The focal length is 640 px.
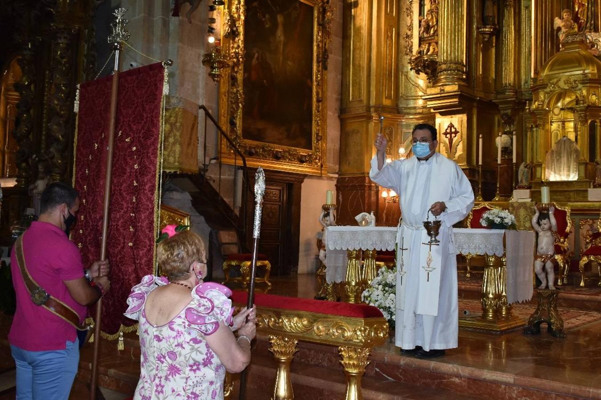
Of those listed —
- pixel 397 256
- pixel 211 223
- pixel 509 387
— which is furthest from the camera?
pixel 211 223

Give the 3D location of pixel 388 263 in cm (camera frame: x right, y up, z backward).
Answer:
(140, -101, -1013)

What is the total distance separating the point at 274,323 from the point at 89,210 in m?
1.86

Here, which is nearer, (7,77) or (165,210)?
(165,210)

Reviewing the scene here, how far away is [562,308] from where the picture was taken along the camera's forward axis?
27.5 ft

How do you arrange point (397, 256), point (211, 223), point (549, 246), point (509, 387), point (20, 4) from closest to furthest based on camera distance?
point (509, 387) → point (397, 256) → point (549, 246) → point (211, 223) → point (20, 4)

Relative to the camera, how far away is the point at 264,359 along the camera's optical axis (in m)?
5.66

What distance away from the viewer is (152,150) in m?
4.88

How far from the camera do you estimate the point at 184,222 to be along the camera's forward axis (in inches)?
284

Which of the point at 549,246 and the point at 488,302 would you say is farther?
the point at 549,246

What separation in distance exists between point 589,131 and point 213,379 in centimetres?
1117

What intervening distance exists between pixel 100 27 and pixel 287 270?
19.5 feet

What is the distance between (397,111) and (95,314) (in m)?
11.1

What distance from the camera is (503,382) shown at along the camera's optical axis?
455cm

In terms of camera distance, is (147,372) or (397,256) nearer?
(147,372)

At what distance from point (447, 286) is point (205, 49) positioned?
25.6ft

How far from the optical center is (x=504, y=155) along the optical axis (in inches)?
512

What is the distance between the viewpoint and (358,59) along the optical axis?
14477 mm

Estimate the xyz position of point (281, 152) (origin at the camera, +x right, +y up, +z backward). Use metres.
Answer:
(-0.39, 0.99, -13.20)

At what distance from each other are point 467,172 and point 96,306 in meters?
9.87

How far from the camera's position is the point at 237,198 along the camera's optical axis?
11.9 meters

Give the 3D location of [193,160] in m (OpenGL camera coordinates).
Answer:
(-1.36, 0.51, -8.12)

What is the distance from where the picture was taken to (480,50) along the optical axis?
13438mm
